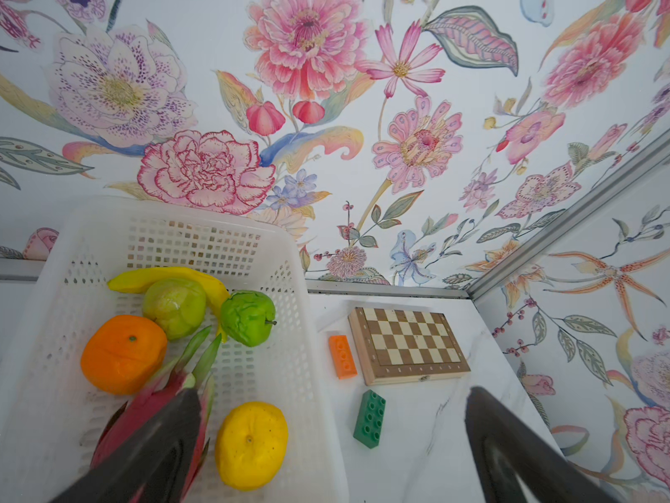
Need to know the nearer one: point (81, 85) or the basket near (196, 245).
point (81, 85)

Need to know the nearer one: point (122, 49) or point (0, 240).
point (122, 49)

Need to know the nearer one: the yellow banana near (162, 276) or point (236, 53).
point (236, 53)

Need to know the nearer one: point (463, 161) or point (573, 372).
point (463, 161)

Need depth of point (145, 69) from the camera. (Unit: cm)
26.2 cm

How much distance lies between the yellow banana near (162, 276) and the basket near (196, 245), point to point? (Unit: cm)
5.8 cm

